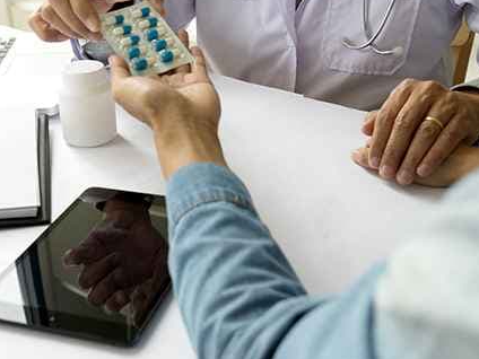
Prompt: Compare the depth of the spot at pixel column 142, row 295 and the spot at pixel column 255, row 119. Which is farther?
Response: the spot at pixel column 255, row 119

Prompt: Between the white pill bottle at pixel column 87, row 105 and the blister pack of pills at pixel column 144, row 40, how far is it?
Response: 105 mm

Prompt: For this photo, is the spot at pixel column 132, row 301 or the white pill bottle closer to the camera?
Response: the spot at pixel column 132, row 301

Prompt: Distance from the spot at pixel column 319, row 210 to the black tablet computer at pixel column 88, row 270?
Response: 225 mm

